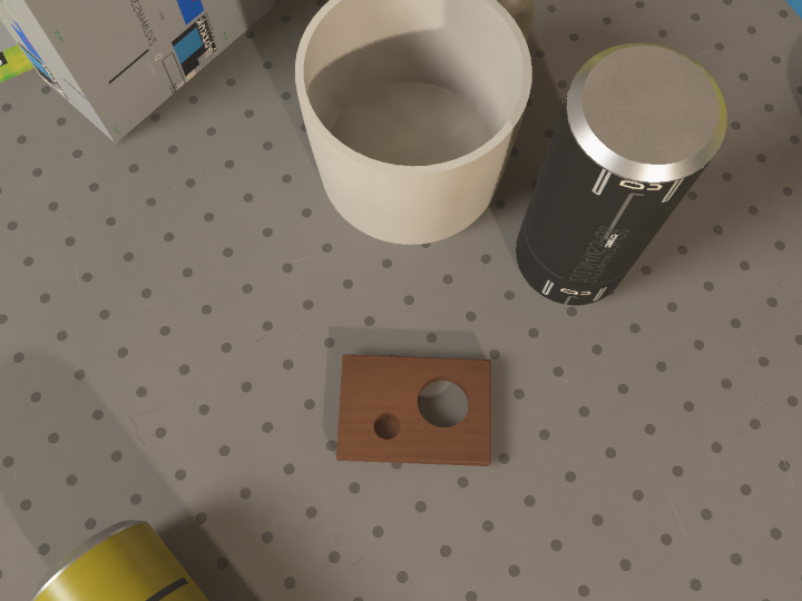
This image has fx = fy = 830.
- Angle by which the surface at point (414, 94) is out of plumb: 90 deg
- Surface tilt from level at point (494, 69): 88 deg
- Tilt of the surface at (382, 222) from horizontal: 87 deg
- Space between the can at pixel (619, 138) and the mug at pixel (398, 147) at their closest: 0.7 inches
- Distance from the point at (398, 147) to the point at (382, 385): 4.8 inches
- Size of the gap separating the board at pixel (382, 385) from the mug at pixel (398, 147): 2.3 inches
